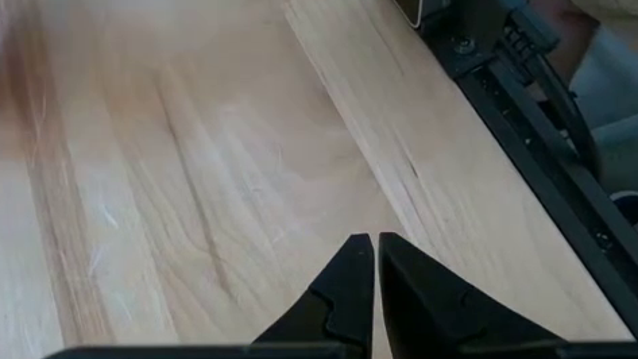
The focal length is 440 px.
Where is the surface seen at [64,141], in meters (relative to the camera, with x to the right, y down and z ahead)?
(-0.120, -0.018, 0.207)

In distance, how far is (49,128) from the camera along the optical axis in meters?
0.212

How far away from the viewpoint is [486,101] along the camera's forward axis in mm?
163

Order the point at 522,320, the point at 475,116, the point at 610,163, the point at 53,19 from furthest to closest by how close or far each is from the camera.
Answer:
1. the point at 610,163
2. the point at 53,19
3. the point at 475,116
4. the point at 522,320

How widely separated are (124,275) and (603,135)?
85.4cm

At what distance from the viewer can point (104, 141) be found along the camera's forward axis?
0.662ft

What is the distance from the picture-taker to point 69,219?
194 mm

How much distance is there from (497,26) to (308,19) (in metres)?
0.086

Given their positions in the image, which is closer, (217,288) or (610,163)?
(217,288)

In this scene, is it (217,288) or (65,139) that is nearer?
(217,288)

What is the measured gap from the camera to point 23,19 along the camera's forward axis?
9.39 inches

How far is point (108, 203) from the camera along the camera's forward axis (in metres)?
0.192

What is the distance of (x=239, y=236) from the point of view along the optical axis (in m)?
0.172

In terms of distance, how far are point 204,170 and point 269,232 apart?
0.133ft

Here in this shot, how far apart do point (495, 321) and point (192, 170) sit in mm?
149

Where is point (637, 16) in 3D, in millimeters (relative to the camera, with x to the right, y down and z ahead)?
(360, -184, 476)

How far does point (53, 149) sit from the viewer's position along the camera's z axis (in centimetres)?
20.8

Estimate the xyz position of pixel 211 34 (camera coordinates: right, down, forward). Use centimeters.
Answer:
(-5.0, -6.8, 20.4)

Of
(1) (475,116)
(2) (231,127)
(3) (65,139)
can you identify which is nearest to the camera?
(1) (475,116)

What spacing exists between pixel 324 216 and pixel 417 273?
8.7cm

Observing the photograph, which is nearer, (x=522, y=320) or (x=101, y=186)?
(x=522, y=320)

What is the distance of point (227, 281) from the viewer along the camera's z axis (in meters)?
0.168

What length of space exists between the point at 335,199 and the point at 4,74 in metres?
0.192
